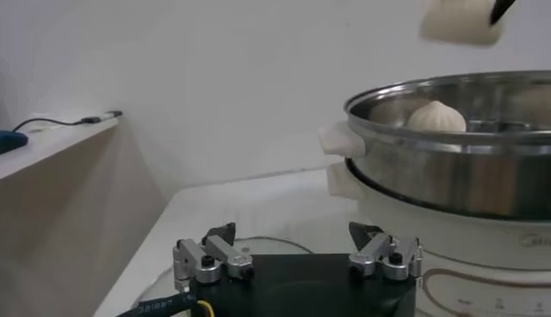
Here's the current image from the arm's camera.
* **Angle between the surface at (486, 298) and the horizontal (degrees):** 83
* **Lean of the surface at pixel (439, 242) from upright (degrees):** 7
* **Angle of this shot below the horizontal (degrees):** 22
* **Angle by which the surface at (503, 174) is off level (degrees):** 88
